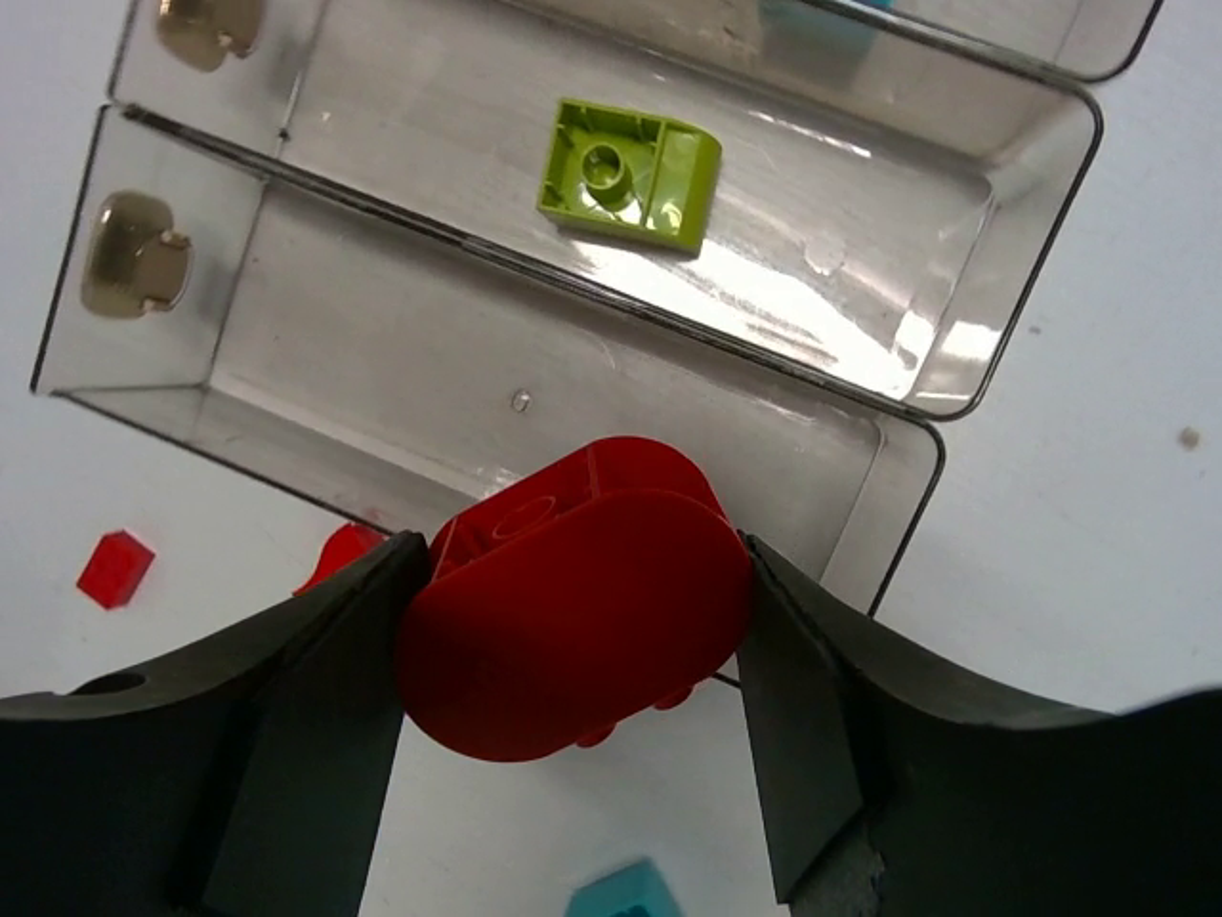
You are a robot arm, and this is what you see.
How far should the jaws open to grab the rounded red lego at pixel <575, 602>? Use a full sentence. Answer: A grasp on the rounded red lego at pixel <575, 602> requires a jaw opening of about 2.4 in.
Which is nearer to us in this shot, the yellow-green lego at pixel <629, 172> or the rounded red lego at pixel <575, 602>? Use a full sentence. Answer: Looking at the yellow-green lego at pixel <629, 172> and the rounded red lego at pixel <575, 602>, the camera sits closer to the rounded red lego.
